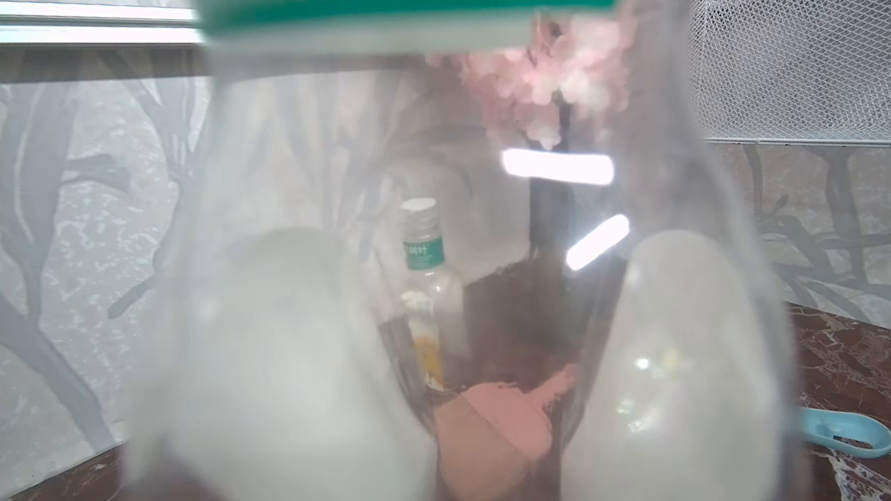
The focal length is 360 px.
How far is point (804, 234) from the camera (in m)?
0.539
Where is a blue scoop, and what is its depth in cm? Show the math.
Pixel: (824, 423)
Opposite edges: (840, 451), (851, 412)
Apparent span = sqrt((851 - 840)^2 + (451 - 412)^2) = 41 px
True span: about 3.3 cm
Distance = focal length * true span / apparent span = 360 * 3.3 / 41 = 29.0 cm
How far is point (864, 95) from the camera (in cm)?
42.3
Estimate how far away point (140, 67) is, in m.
0.382
